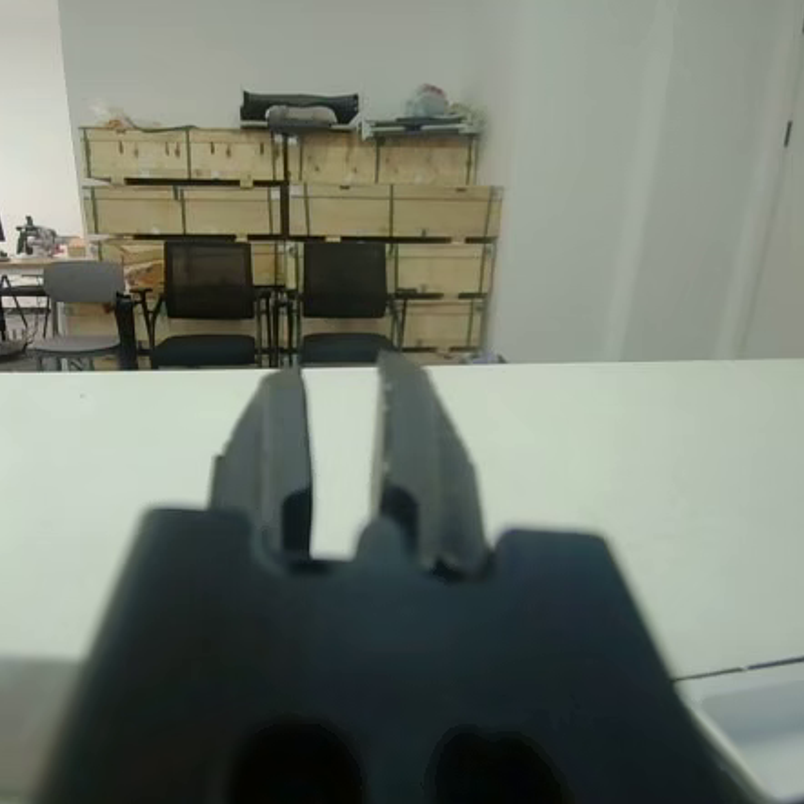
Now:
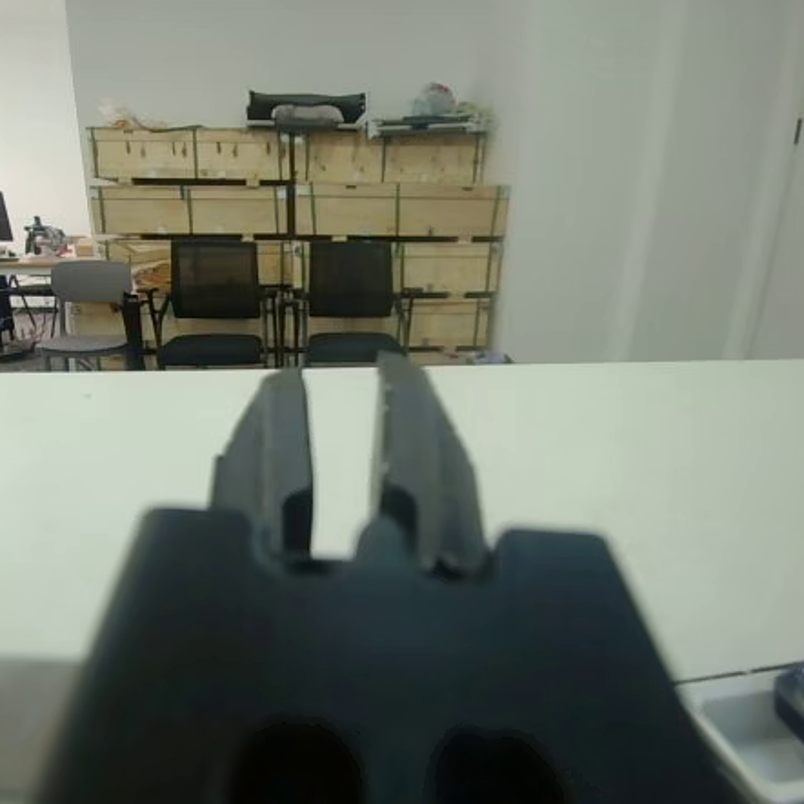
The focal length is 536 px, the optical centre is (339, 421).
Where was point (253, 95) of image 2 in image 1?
[247, 95]
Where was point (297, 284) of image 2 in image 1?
[290, 285]
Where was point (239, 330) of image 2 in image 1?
[233, 330]
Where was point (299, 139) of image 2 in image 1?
[292, 139]
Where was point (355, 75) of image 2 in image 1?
[348, 76]
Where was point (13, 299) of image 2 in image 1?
[5, 299]
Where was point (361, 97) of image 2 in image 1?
[354, 98]
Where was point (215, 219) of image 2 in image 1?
[209, 219]
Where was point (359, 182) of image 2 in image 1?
[352, 183]
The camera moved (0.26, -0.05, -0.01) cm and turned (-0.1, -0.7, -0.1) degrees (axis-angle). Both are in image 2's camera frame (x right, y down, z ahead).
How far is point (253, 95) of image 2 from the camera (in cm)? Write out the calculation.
In image 1: (247, 95)
Lens distortion: small
Without the rotation = (247, 95) rotated by (0.1, 0.7, 0.1) degrees = (254, 94)
Shift in x = 254 - 253 = 1 px, too small to triangulate
Depth ≈ 299.8 cm
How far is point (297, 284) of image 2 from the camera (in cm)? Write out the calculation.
In image 1: (290, 285)
Lens distortion: small
Without the rotation = (290, 285) rotated by (0.1, 0.7, 0.1) degrees = (297, 284)
Shift in x = 297 - 297 = 0 px, too small to triangulate
Depth ≈ 296.8 cm
